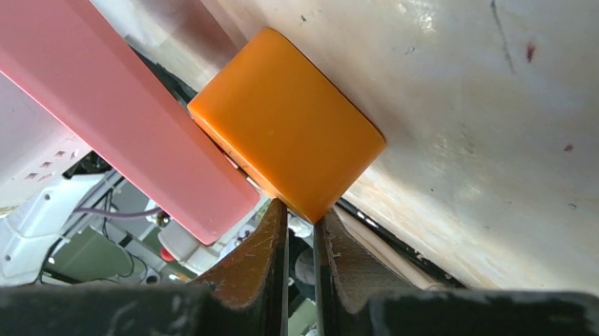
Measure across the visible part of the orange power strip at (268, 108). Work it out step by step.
Actual span ~ 4.6 cm
Opposite edges: (225, 66), (348, 187)
Apparent span = sqrt((348 - 225)**2 + (187 - 66)**2) = 173 px
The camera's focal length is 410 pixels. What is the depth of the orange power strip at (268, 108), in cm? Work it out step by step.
Depth = focal length * actual span / apparent span = 410 * 4.6 / 173 = 10.9 cm
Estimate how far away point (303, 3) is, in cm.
8.6
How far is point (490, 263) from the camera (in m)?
0.139
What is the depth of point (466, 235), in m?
0.134
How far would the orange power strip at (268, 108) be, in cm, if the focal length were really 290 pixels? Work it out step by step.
Depth = focal length * actual span / apparent span = 290 * 4.6 / 173 = 7.7 cm
